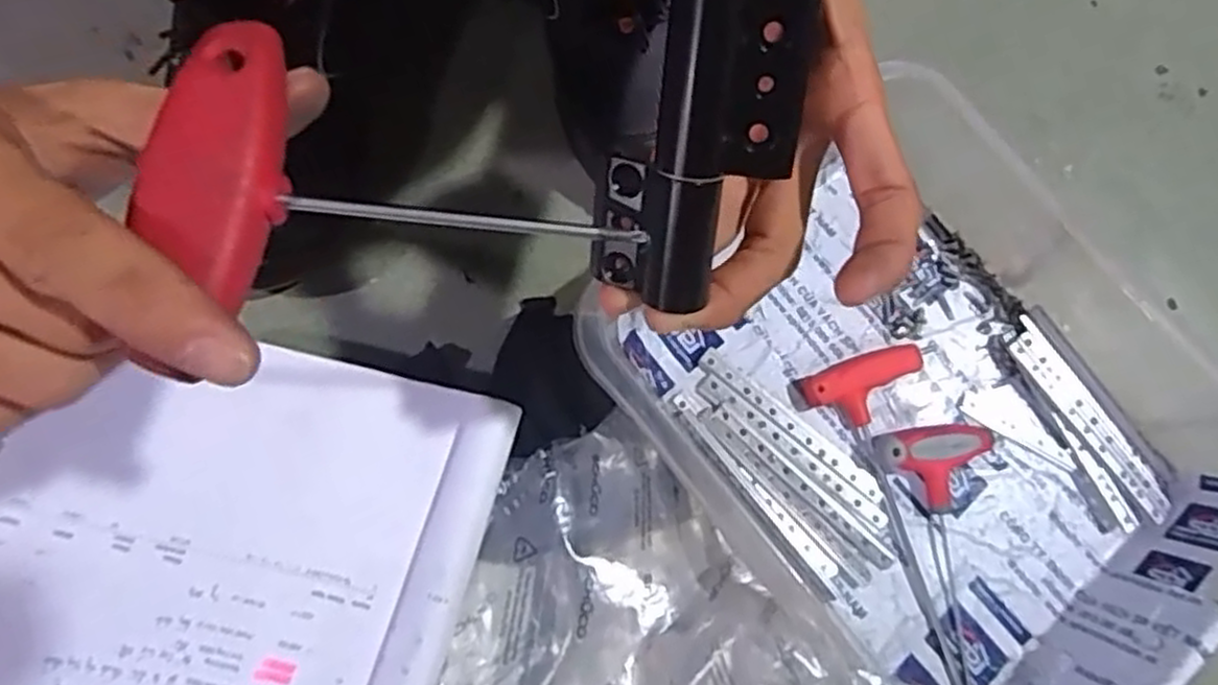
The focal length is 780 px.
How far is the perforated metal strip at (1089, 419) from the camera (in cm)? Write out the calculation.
Edges: (1017, 335), (1165, 518)
Actual size ≈ 15.0 cm
Size in the image = √((1165 − 1017)² + (518 − 335)²) = 235 px
Distance from the camera = focal length × actual size / size in the image = 780 × 15.0 / 235 = 49.8 cm
